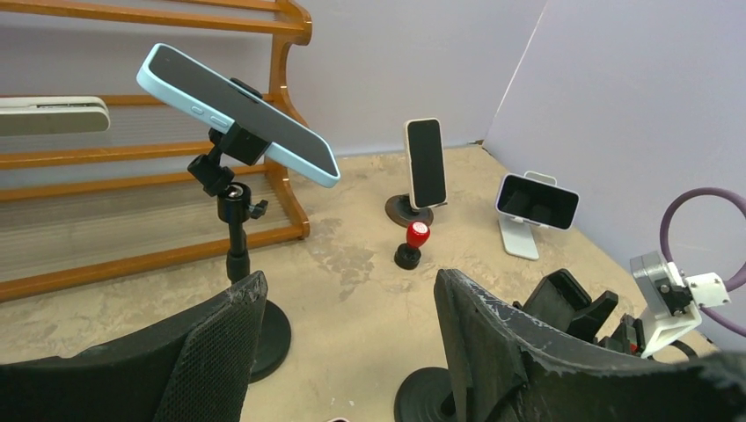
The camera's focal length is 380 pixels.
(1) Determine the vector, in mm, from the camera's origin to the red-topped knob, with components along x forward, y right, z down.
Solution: (565, 59, 24)
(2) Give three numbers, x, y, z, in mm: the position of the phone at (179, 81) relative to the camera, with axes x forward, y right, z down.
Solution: (236, -125, -84)
